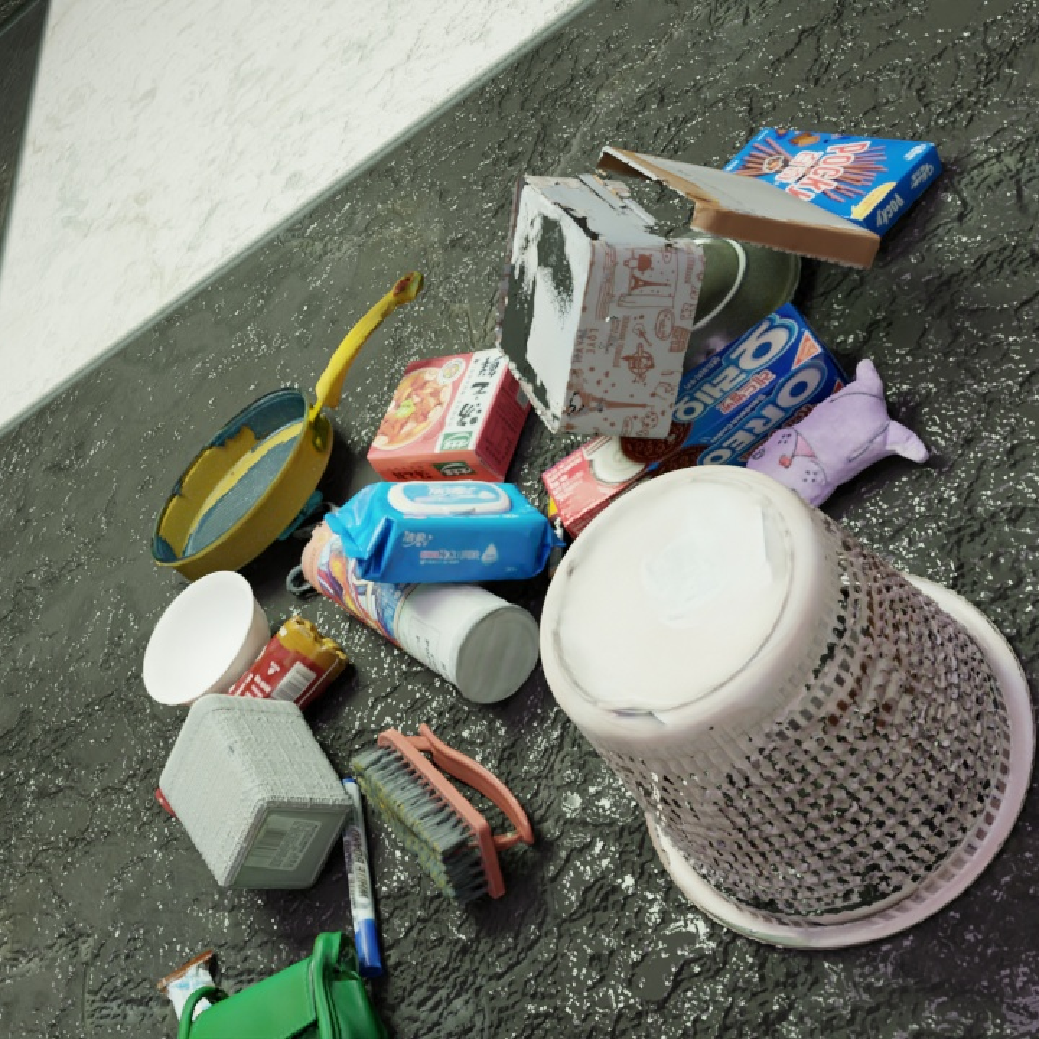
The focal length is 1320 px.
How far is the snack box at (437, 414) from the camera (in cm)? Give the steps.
Edge pixels: (383, 415), (527, 414)
Physical size parallel to the image plane ≈ 11.5 cm
Apparent size = √((527 - 383)² + (415 - 414)²) = 144 px
Depth = focal length · physical size / apparent size = 1320 · 11.5 / 144 = 105.4 cm
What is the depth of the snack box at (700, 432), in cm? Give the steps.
Edge pixels: (554, 527), (821, 342)
Physical size parallel to the image plane ≈ 21.9 cm
Apparent size = √((821 - 554)² + (527 - 342)²) = 325 px
Depth = focal length · physical size / apparent size = 1320 · 21.9 / 325 = 88.9 cm
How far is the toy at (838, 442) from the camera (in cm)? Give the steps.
Edge pixels: (749, 468), (874, 365)
Physical size parallel to the image plane ≈ 10.2 cm
Apparent size = √((874 - 749)² + (468 - 365)²) = 162 px
Depth = focal length · physical size / apparent size = 1320 · 10.2 / 162 = 83.1 cm
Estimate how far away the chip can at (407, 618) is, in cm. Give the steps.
Edge pixels: (301, 556), (534, 669)
Physical size parallel to the image plane ≈ 18.9 cm
Apparent size = √((534 - 301)² + (669 - 556)²) = 259 px
Depth = focal length · physical size / apparent size = 1320 · 18.9 / 259 = 96.3 cm
